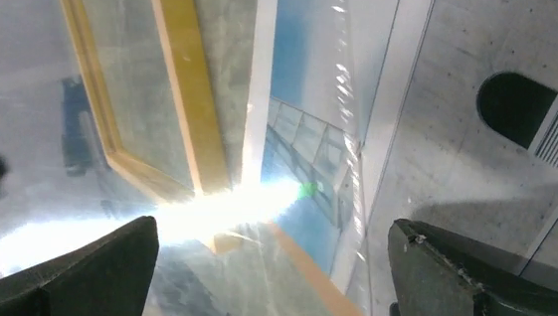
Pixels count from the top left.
**Which is further into the scene, point <237, 87> or point <371, 115>?
A. point <237, 87>
B. point <371, 115>**
A. point <237, 87>

**Identify whichever of point <491, 39> and point <280, 12> lies farther from the camera.
A. point <491, 39>
B. point <280, 12>**
B. point <280, 12>

**Judging by depth only, is point <522, 92> nearer to the viewer than point <288, 211>?
A. Yes
B. No**
A. Yes

**Can you tell how far point <213, 54> is from the camera?
A. 0.720 m
B. 0.255 m
C. 0.429 m
D. 0.152 m**
B. 0.255 m

